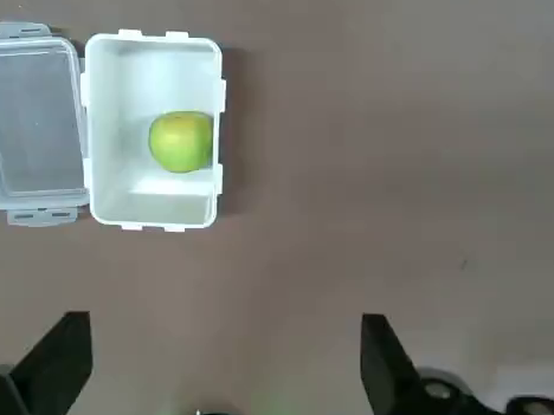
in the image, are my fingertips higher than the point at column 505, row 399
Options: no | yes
yes
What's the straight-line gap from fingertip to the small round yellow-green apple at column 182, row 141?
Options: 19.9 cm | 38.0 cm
38.0 cm
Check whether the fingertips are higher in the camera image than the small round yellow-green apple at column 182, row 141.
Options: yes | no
no
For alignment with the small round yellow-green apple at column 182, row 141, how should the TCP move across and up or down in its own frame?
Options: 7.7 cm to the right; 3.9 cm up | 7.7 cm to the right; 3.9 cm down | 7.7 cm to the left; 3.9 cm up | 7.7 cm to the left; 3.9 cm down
7.7 cm to the left; 3.9 cm up
